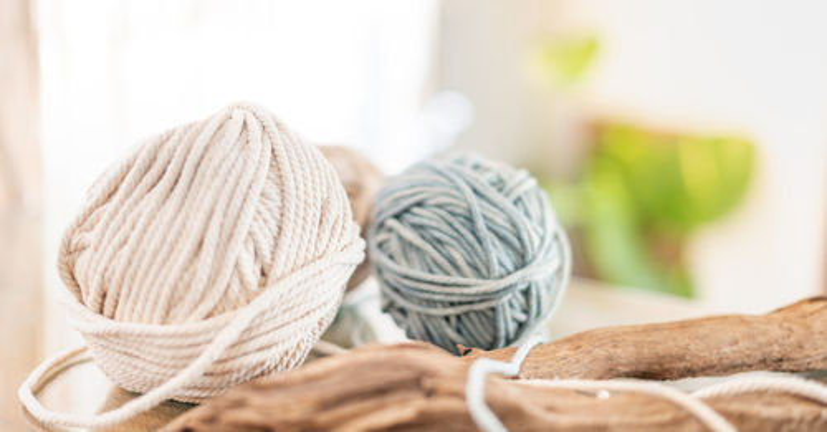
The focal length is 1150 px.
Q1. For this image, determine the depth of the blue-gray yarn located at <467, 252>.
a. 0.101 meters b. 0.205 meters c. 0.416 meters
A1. c. 0.416 meters

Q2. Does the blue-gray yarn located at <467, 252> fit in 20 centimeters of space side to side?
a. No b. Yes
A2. b. Yes

